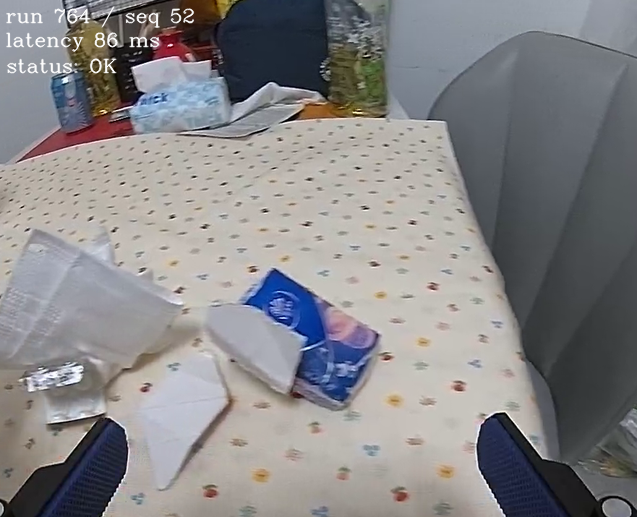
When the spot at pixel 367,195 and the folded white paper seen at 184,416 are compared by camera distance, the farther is the spot at pixel 367,195.
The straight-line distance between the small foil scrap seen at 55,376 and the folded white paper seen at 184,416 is 75 mm.
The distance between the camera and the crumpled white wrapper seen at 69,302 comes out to 193 mm.
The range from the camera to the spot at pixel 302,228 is 373 mm.
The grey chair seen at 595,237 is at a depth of 495 mm.
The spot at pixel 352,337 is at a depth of 237 mm.
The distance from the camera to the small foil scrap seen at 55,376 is 201 mm.
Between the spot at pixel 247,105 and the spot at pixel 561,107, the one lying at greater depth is the spot at pixel 247,105.
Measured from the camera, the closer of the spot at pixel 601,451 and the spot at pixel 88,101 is the spot at pixel 88,101.
